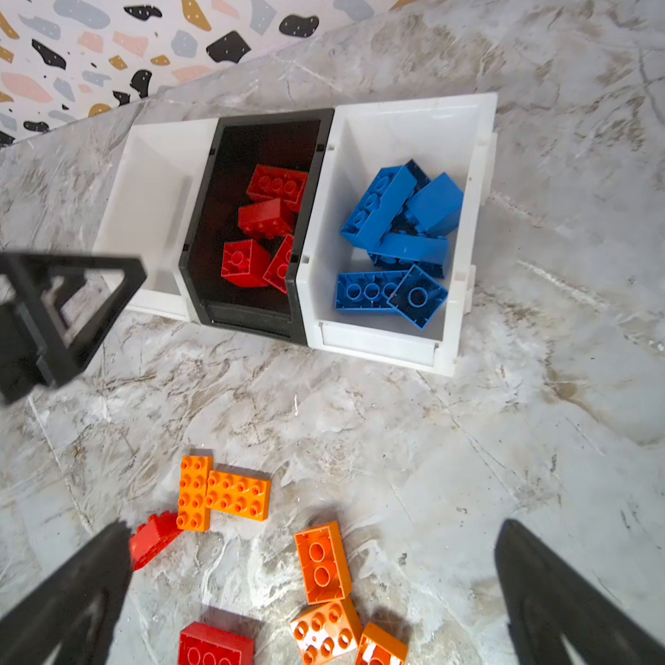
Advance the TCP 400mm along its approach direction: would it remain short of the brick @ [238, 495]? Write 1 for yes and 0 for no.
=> 0
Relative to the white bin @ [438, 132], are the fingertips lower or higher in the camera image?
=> lower
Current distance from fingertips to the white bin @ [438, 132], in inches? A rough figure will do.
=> 11in
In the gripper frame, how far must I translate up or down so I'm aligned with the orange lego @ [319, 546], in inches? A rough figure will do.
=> down: 8in
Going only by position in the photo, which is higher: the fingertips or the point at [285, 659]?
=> the fingertips
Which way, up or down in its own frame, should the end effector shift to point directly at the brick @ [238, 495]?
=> down
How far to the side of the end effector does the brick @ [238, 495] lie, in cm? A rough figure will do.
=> left: 7cm
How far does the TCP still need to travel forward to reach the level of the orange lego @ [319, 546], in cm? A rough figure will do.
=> 13cm
